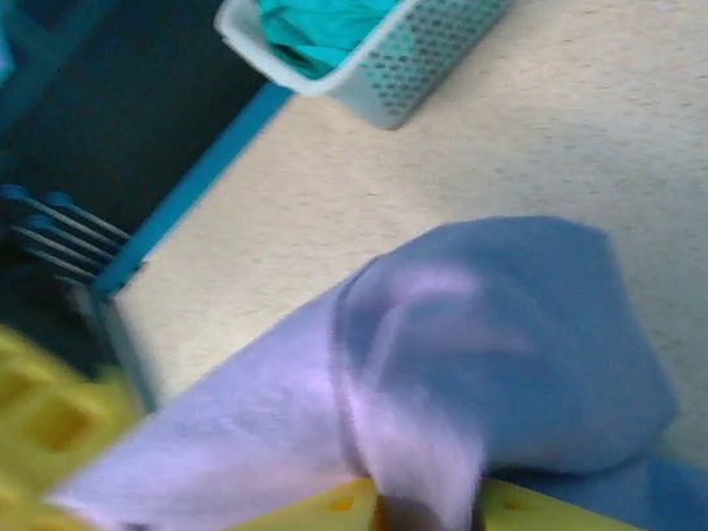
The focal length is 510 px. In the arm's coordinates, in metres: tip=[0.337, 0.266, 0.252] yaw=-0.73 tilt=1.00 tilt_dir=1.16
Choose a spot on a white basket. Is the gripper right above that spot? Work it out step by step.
White basket: at (421, 40)
Spot straight below the gripper: (426, 502)
Offset right in the image ≈ -0.080 m
Offset up in the image ≈ 0.394 m
Image right, in the arm's axes = (cos(yaw), sin(yaw)) = (cos(-0.73), sin(-0.73)) = (0.745, -0.667)
Image up, in the arm's axes = (-sin(yaw), cos(yaw)) = (0.667, 0.745)
Move = offset right · image right + offset up · image up = -0.080 · (0.745, -0.667) + 0.394 · (0.667, 0.745) = (0.203, 0.347) m
New position = tip + move = (0.337, 0.266) + (0.203, 0.347) = (0.540, 0.613) m
Length of the move = √(0.203² + 0.347²) = 0.402 m
Lined up (within 0.02 m)? 0.402 ≥ 0.02, so no
